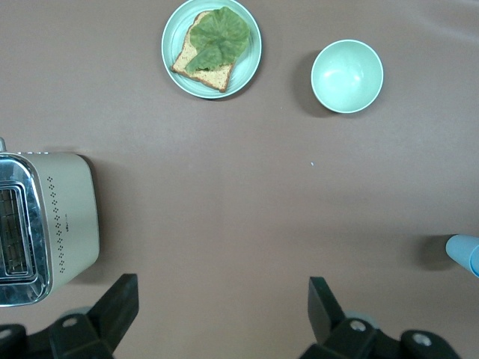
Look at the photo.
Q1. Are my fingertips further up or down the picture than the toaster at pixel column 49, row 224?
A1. The fingertips are further down in the picture.

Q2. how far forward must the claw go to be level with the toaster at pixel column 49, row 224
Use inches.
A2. It's 12.0 in.

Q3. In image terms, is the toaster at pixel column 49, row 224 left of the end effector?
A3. yes

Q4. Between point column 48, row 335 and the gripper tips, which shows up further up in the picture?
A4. The gripper tips are further up in the picture.

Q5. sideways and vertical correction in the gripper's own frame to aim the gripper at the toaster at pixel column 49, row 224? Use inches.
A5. You'd move 12.0 in left and 1.3 in down.

